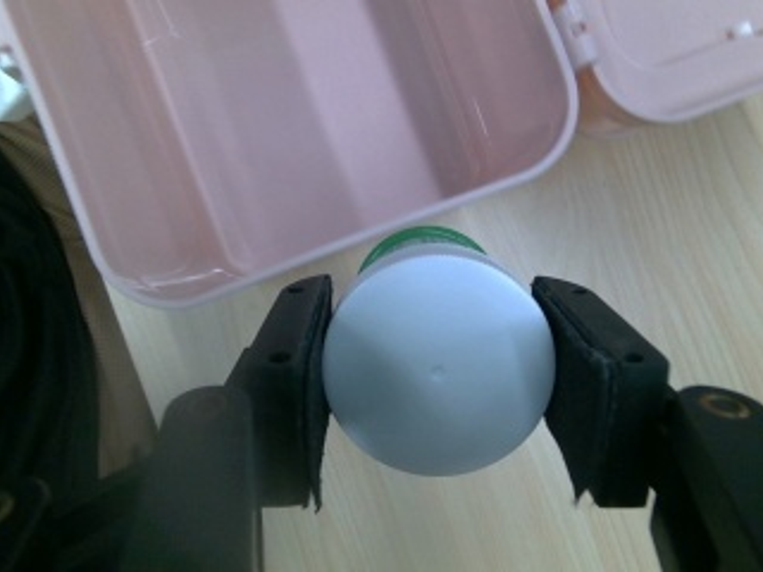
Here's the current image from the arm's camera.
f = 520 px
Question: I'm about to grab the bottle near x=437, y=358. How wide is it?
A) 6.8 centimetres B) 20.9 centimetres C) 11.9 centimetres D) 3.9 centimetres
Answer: D

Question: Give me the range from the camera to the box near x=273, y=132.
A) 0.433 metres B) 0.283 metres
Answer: B

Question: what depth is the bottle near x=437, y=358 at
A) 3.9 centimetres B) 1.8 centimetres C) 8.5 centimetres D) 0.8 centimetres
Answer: C

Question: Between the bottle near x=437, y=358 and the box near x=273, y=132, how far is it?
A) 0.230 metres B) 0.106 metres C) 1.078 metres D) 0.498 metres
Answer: A

